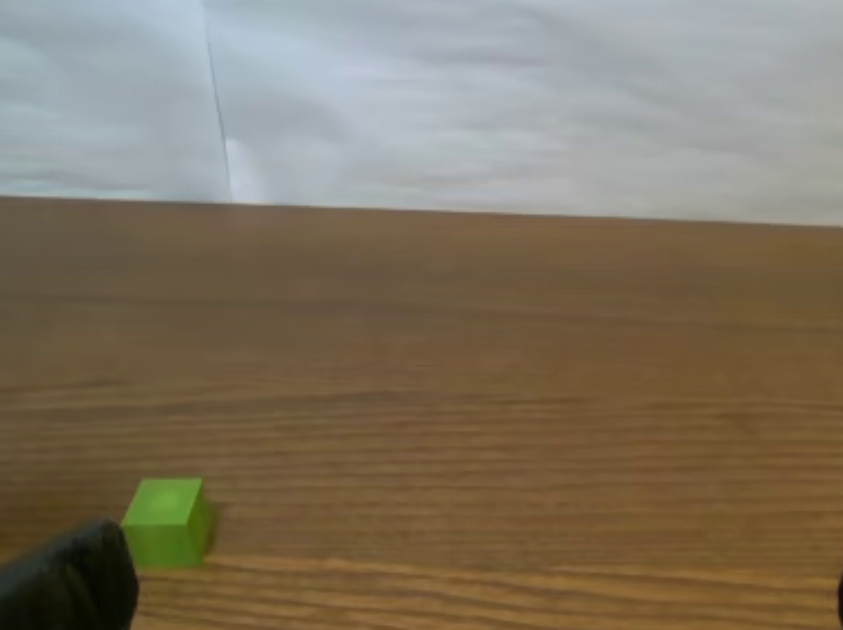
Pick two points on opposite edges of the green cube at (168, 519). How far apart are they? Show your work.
True size ≈ 3.7 cm
Edges: (168, 478), (168, 567)
Size in pixels = 567 - 478 = 89 px
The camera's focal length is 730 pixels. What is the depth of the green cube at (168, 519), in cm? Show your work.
Distance from the camera = focal length × true size / size in pixels = 730 × 3.7 / 89 = 30.3 cm
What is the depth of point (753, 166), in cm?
61.2
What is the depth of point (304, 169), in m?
0.625
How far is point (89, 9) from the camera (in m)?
0.558
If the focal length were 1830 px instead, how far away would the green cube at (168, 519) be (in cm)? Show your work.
Distance from the camera = focal length × true size / size in pixels = 1830 × 3.7 / 89 = 76.1 cm
